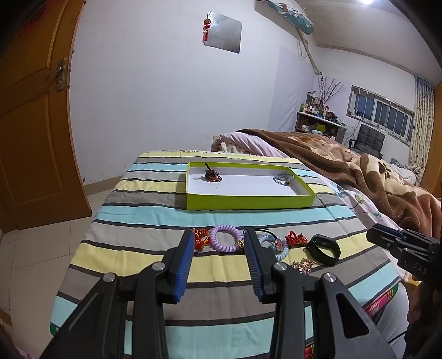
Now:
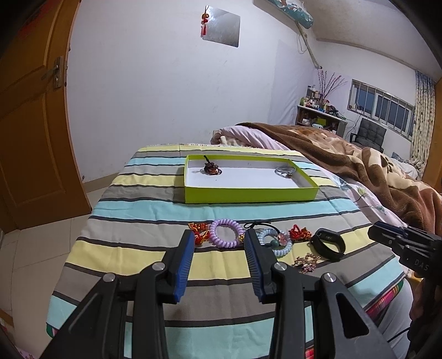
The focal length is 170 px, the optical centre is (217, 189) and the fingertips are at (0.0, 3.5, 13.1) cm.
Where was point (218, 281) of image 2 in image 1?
[218, 283]
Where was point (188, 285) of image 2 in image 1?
[189, 287]
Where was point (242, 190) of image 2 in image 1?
[242, 198]
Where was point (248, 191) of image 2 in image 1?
[247, 198]
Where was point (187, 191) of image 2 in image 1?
[189, 198]
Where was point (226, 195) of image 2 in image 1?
[226, 202]
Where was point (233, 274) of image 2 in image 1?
[232, 277]
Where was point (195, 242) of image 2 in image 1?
[196, 245]
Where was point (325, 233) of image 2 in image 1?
[320, 239]
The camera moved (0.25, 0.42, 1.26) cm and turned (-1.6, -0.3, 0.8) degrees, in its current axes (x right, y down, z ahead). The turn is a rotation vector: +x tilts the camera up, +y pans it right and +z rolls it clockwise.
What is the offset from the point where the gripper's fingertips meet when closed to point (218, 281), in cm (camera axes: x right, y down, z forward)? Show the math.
Same point in image 1: (218, 283)
Lens distortion: too large to triangulate
Depth by eye ≈ 17.9 cm
Right of the camera ≈ 0.1 cm
Down from the camera ≈ 10.7 cm
Offset = (right, down, depth) - fingertips = (0.1, 10.7, 17.9) - (0.0, 3.5, 13.1) = (0.1, 7.2, 4.8) cm
Would the fingertips close on that exact spot? no
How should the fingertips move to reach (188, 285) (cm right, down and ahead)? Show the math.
Same point in image 1: (189, 287)
Lens distortion: too large to triangulate
Depth by eye ≈ 16.9 cm
Right of the camera ≈ -3.3 cm
Down from the camera ≈ 10.9 cm
Offset = (right, down, depth) - fingertips = (-3.3, 10.9, 16.9) - (0.0, 3.5, 13.1) = (-3.3, 7.4, 3.8) cm
Would the fingertips close on that exact spot? no
